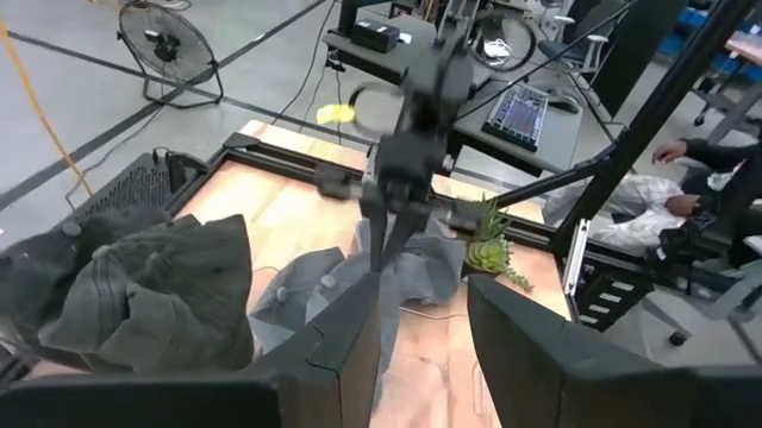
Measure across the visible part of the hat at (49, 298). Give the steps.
Real size: about 14.7 cm
Endpoints: (23, 347), (95, 214)
Size in pixels = sqrt((95 - 23)^2 + (347 - 214)^2) = 151 px
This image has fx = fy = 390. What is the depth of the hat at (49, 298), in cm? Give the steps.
Depth = focal length * real size / size in pixels = 390 * 14.7 / 151 = 38.0 cm
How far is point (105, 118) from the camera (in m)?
2.18
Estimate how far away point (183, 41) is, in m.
2.33
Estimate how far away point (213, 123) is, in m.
2.40
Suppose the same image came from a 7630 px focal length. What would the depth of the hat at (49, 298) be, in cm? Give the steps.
Depth = focal length * real size / size in pixels = 7630 * 14.7 / 151 = 742.8 cm
